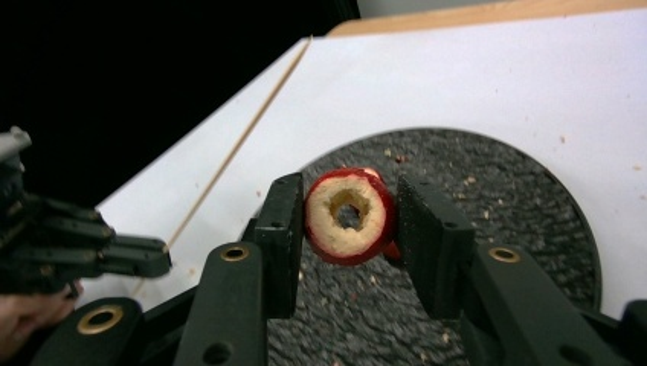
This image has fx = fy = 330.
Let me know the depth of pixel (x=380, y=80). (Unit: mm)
about 376 millimeters

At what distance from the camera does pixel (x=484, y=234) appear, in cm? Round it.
about 18 centimeters

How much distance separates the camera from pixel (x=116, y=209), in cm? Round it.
about 45 centimeters

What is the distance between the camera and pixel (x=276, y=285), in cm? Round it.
about 8 centimeters

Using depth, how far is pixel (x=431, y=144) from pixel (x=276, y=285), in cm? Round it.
about 19 centimeters

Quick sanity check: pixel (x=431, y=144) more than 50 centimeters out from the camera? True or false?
false

